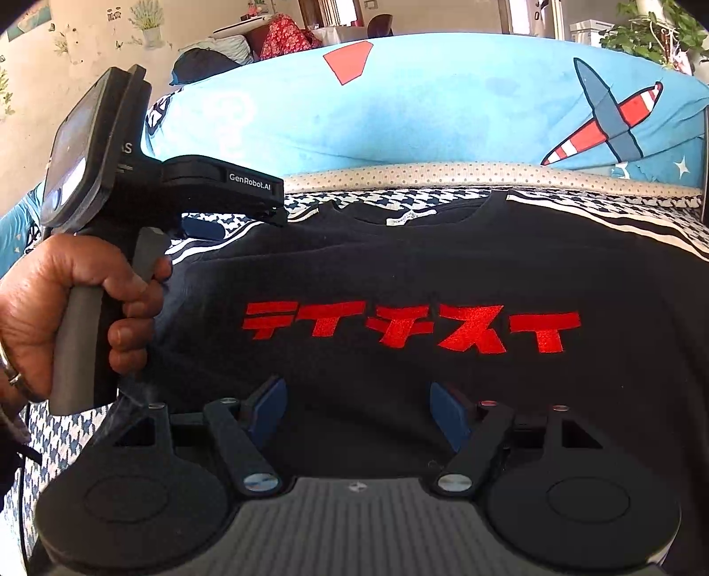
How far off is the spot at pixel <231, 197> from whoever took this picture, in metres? 0.189 metres
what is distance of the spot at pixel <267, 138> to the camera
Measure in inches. 15.0 inches
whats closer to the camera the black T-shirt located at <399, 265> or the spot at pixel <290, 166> the black T-shirt located at <399, 265>
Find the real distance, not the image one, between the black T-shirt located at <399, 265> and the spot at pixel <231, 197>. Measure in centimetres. 12.0 centimetres
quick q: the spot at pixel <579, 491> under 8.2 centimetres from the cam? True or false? true
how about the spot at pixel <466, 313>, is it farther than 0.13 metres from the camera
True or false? true
